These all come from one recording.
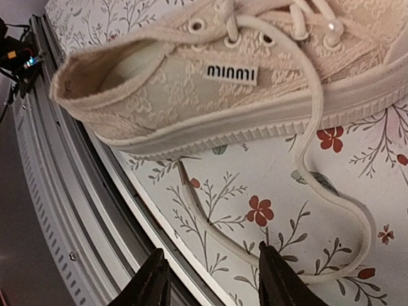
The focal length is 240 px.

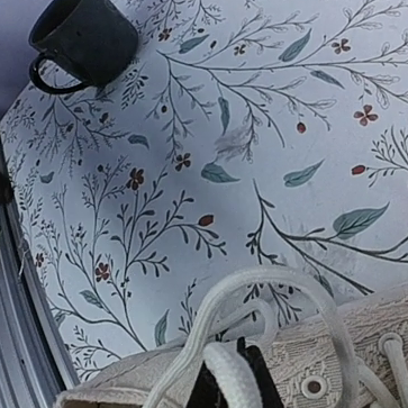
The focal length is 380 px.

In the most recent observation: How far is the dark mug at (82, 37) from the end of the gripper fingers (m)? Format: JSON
{"estimate_m": 0.328}
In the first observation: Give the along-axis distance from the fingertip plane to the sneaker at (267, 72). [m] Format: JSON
{"estimate_m": 0.046}
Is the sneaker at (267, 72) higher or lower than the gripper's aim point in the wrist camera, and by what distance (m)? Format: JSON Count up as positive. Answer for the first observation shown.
{"up_m": 0.067}
